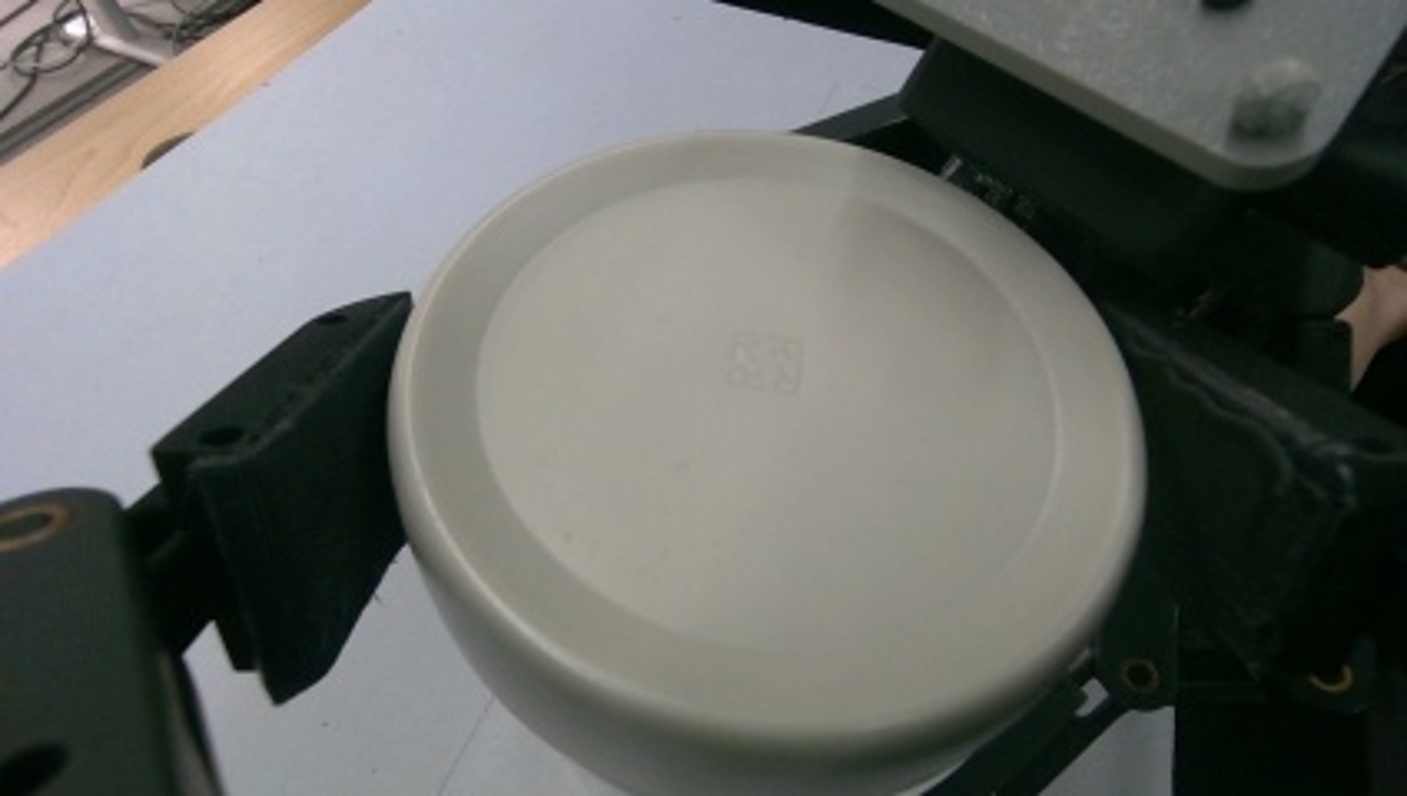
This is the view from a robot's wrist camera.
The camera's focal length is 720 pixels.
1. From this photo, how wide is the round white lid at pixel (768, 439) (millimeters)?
78
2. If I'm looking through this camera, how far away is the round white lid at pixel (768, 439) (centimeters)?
7.5
